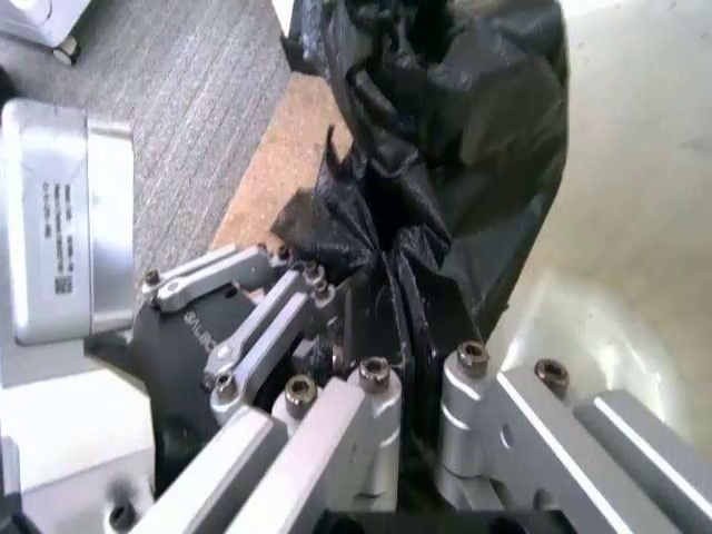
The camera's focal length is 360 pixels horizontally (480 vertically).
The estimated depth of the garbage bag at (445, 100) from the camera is 0.118 m.
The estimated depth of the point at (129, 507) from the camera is 0.088 m.
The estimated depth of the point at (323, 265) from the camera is 0.137 m.
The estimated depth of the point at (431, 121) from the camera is 0.122 m.
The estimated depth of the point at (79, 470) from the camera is 0.082 m.
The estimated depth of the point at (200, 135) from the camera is 0.716 m.
